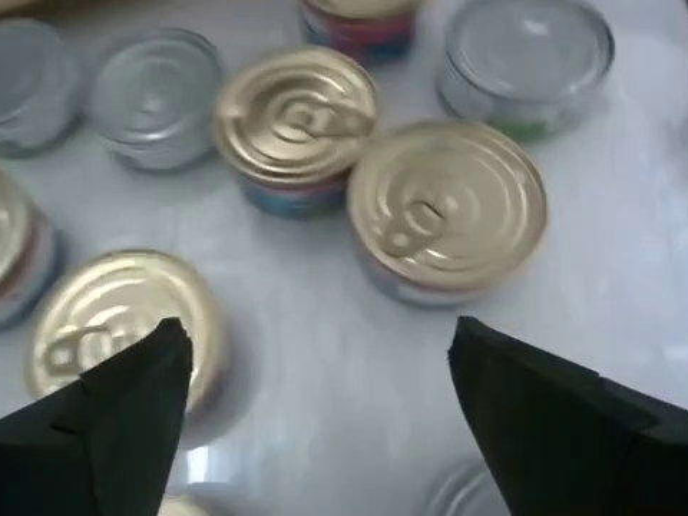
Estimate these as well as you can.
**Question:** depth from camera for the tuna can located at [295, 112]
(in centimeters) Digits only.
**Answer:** 23.9

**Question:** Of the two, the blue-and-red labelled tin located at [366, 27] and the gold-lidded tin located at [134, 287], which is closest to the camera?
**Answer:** gold-lidded tin

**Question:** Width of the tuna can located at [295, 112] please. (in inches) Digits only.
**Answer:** 3.1

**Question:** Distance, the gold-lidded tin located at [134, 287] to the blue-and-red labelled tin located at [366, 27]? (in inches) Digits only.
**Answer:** 7.7

